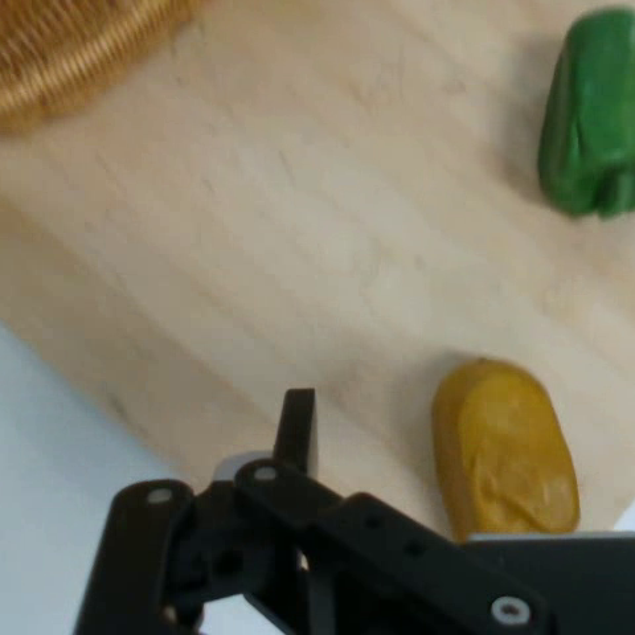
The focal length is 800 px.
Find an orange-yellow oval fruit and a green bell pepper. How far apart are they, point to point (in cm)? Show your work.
Orange-yellow oval fruit: at (506, 468), depth ≈ 31.9 cm
Green bell pepper: at (629, 118), depth ≈ 32.9 cm
Gap across the image ≈ 15.1 cm
Depth gap = 32.9 − 31.9 = 1.0 cm
Straight-line distance = √(gap across the image² + depth gap²) = √(15.1² + 1.0²) = 15.1 cm
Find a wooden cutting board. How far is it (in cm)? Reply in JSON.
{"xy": [302, 204], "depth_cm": 37.3}
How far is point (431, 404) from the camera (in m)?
0.360
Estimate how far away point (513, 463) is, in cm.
32.0
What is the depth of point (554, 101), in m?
0.354
